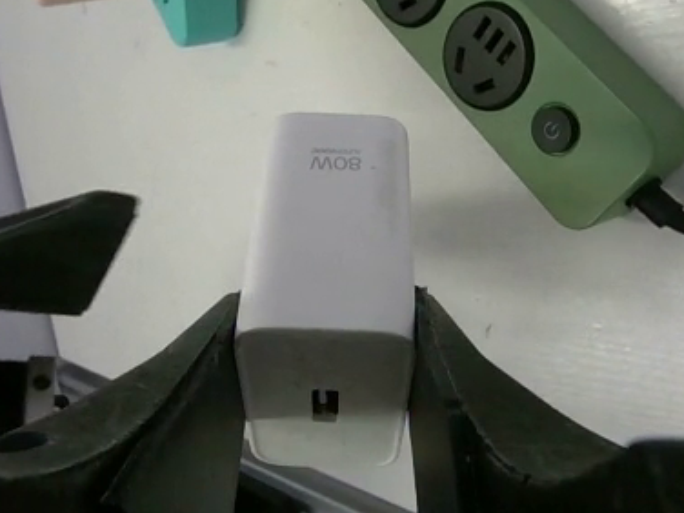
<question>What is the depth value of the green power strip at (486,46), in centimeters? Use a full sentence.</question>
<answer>In this image, the depth of the green power strip at (486,46) is roughly 23.8 cm.</answer>
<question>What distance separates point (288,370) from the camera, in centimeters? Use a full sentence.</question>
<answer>Measured from the camera, point (288,370) is 13.0 cm away.</answer>
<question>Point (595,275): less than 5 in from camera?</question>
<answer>no</answer>
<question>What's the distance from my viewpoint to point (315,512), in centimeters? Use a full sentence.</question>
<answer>The distance from the camera to point (315,512) is 44.0 cm.</answer>
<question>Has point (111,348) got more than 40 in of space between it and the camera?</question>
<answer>no</answer>
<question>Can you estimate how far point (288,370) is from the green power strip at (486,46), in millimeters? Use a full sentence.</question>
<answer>A straight line from the green power strip at (486,46) to point (288,370) would be 154 mm long.</answer>
